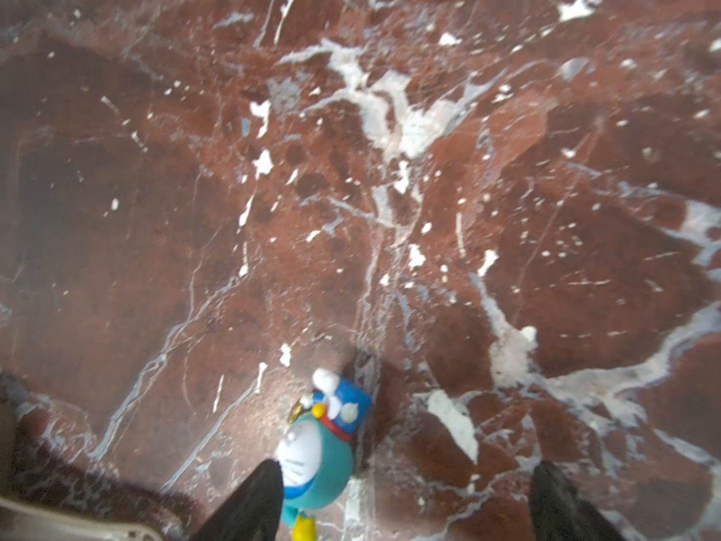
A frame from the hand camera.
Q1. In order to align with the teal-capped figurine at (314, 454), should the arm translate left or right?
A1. left

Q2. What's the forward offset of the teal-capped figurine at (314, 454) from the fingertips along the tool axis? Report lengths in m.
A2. approximately 0.015 metres

